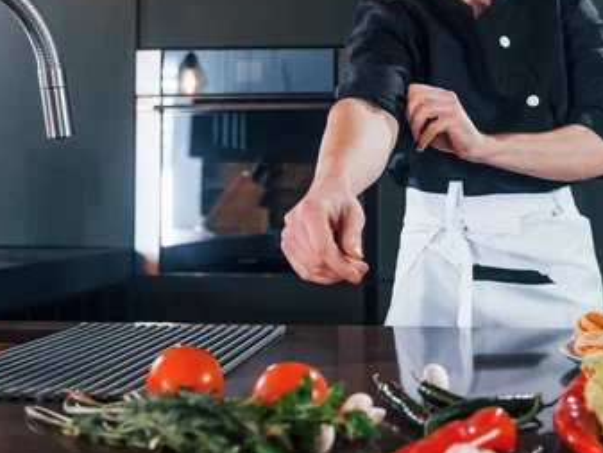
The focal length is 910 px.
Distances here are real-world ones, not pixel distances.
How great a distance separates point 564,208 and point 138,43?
4.38 feet

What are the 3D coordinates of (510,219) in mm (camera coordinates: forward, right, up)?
(1880, 440, 15)

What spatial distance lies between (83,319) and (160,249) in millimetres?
282

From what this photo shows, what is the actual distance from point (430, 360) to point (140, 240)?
5.14 ft

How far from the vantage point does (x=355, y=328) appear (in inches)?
59.2

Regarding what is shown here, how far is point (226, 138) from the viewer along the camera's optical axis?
2586 mm

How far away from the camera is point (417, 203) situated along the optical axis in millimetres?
1955

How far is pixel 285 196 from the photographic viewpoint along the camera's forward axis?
256 cm

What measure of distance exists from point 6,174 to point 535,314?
63.8 inches

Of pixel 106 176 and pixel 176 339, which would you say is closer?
pixel 176 339

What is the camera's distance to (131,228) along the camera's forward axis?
2.62 meters

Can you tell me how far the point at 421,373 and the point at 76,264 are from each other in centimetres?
141

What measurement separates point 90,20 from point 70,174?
448 millimetres

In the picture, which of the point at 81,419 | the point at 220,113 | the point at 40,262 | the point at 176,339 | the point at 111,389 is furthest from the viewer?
the point at 220,113

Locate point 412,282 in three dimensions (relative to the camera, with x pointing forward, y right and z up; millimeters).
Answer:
(1954, 240, -120)

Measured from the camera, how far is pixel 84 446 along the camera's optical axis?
0.83 m

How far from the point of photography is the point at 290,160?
2.55 m

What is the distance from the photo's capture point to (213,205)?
2.59 m

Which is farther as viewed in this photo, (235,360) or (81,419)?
(235,360)

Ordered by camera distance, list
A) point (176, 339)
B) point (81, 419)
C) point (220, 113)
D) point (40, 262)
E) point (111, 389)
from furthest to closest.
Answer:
point (220, 113)
point (40, 262)
point (176, 339)
point (111, 389)
point (81, 419)

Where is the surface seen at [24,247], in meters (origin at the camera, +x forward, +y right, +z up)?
(2.66, -0.79, -0.06)

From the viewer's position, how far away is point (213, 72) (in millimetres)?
2572
